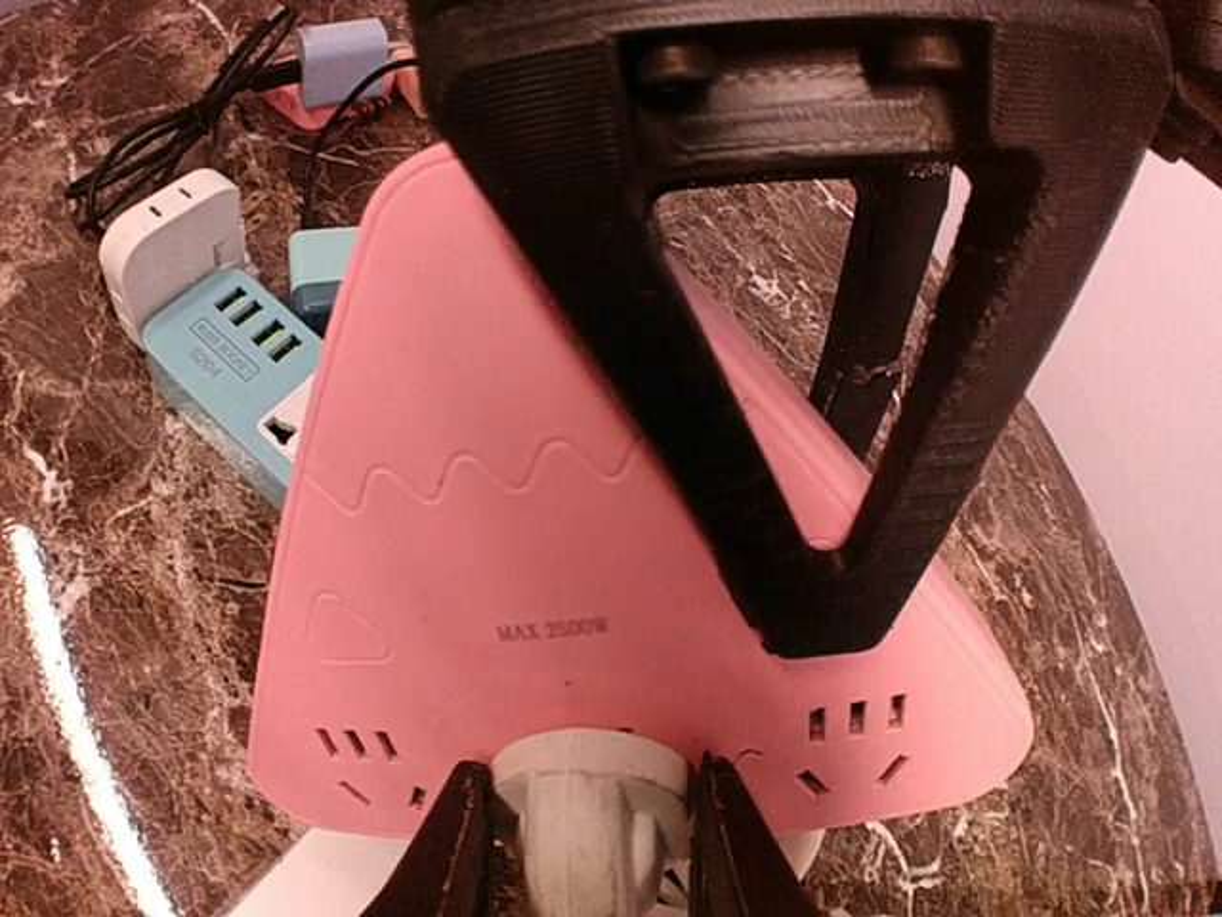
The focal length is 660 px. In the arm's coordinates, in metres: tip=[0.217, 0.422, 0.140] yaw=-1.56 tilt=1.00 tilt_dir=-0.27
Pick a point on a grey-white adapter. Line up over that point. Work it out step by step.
Grey-white adapter: at (180, 237)
Where the gripper would land: (595, 792)
Error right in the image ≈ -0.122 m
Error up in the image ≈ 0.156 m
Image right, in the arm's axes = (cos(yaw), sin(yaw)) = (cos(-1.56), sin(-1.56)) = (0.011, -1.000)
Image up, in the arm's axes = (-sin(yaw), cos(yaw)) = (1.000, 0.011)
Move = error right × image right + error up × image up = -0.122 × (0.011, -1.000) + 0.156 × (1.000, 0.011) = (0.155, 0.124) m
Target = tip + move = (0.217, 0.422) + (0.155, 0.124) = (0.372, 0.546) m
Length of the move = √(0.155² + 0.124²) = 0.198 m
Lined up before moving (within 0.02 m)? 0.198 ≥ 0.02, so no
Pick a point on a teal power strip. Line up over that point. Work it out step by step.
Teal power strip: at (231, 354)
Where the gripper would land: (595, 792)
Error right in the image ≈ -0.094 m
Error up in the image ≈ 0.128 m
Image right, in the arm's axes = (cos(yaw), sin(yaw)) = (cos(-1.56), sin(-1.56)) = (0.011, -1.000)
Image up, in the arm's axes = (-sin(yaw), cos(yaw)) = (1.000, 0.011)
Move = error right × image right + error up × image up = -0.094 × (0.011, -1.000) + 0.128 × (1.000, 0.011) = (0.127, 0.095) m
Target = tip + move = (0.217, 0.422) + (0.127, 0.095) = (0.344, 0.517) m
Length of the move = √(0.127² + 0.095²) = 0.159 m
Lined up before moving (within 0.02 m)? 0.159 ≥ 0.02, so no
